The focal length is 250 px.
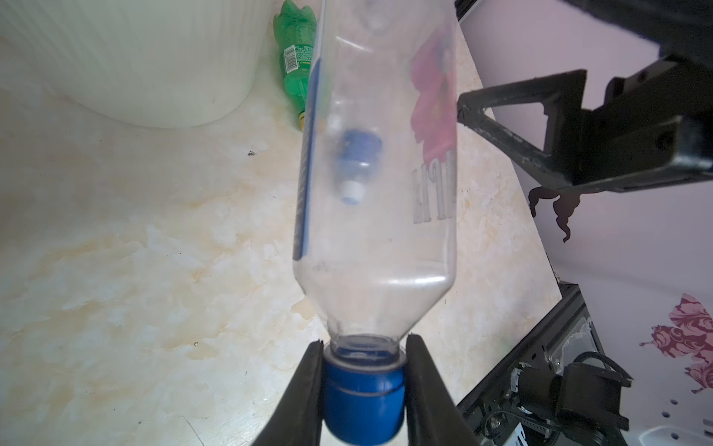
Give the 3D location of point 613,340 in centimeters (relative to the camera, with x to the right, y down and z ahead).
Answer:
(58.1, 27.7, 57.3)

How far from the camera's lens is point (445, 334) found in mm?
396

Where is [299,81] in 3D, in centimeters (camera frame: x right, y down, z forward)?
(-7.9, -15.6, 31.7)

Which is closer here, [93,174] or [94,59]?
[94,59]

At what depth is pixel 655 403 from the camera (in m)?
0.533

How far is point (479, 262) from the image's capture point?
469 mm

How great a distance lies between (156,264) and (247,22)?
23.1 cm

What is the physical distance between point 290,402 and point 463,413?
0.430 m

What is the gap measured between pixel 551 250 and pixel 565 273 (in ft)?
0.195

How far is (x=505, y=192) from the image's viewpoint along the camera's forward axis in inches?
21.90

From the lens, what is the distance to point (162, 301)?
246 millimetres

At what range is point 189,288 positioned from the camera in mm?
259

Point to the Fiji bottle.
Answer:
(375,154)

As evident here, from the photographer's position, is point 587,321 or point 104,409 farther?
point 587,321

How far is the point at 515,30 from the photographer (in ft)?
1.930

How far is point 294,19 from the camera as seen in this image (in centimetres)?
32.6

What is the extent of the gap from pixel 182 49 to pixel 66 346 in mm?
251

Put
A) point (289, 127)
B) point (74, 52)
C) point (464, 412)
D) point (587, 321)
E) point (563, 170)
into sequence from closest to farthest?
point (563, 170) < point (74, 52) < point (289, 127) < point (464, 412) < point (587, 321)
